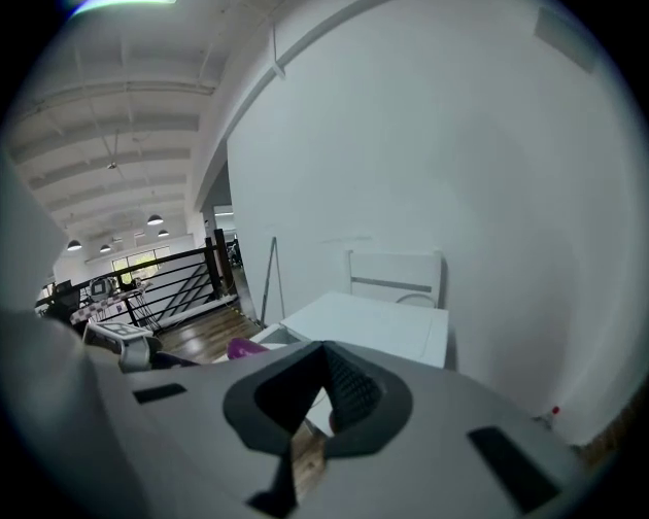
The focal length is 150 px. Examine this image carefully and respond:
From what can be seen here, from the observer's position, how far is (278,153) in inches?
31.63

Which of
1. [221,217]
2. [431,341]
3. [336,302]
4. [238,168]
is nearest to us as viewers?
[431,341]

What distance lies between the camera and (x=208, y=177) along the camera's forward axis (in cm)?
200.5

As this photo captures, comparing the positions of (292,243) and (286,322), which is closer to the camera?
(286,322)

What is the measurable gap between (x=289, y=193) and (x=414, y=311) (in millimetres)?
798

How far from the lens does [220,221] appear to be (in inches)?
176.64

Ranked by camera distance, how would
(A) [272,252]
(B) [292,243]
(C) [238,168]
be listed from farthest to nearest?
1. (C) [238,168]
2. (A) [272,252]
3. (B) [292,243]

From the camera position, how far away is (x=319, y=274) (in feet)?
2.60

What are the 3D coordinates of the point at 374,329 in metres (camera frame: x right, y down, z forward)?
(0.129, 0.179, 0.370)

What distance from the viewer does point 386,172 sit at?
47.0 cm

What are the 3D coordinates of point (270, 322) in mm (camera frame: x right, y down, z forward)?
(-529, 619, 1412)

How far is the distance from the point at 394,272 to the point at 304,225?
495 mm

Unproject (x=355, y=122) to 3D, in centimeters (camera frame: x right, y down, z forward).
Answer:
(12.0, -53.1, 48.1)

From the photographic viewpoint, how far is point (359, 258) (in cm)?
60.2

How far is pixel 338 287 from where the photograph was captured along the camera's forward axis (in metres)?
0.73

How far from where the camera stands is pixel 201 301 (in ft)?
7.42

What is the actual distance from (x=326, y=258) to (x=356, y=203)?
29.5cm

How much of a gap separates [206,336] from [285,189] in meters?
1.88

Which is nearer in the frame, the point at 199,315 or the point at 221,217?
the point at 199,315

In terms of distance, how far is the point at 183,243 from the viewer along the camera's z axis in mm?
4640

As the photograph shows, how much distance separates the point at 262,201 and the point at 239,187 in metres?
0.47

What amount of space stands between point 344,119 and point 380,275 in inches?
25.07

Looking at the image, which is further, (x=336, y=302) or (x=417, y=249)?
(x=336, y=302)
